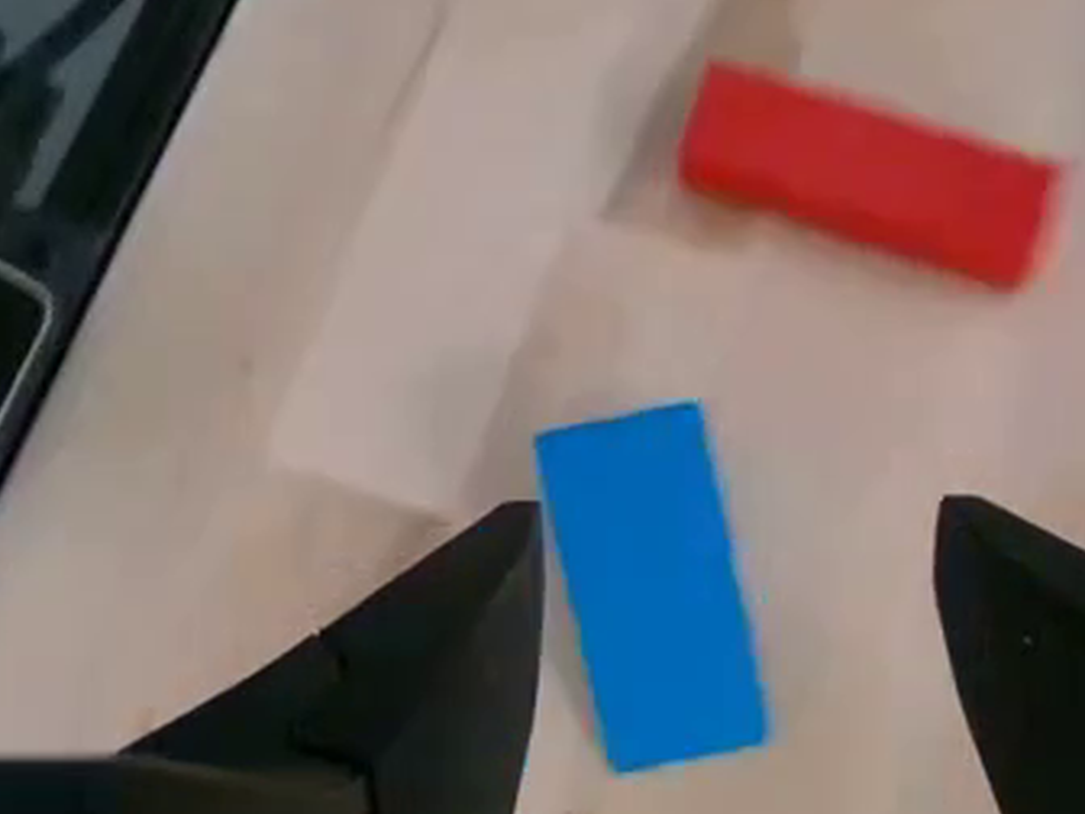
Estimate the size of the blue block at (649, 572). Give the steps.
Actual size: about 6.3 cm
Edge pixels: (616, 420), (690, 757)
Size in the image = sqrt((690 - 616)^2 + (757 - 420)^2) = 345 px
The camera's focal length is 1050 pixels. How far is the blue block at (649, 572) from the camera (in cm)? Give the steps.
Distance from the camera = focal length * actual size / size in the image = 1050 * 6.3 / 345 = 19.2 cm
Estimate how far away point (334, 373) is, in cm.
21.9
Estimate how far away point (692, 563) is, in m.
0.193
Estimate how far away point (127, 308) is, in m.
0.226
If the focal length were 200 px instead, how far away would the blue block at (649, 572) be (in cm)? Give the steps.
Distance from the camera = focal length * actual size / size in the image = 200 * 6.3 / 345 = 3.7 cm
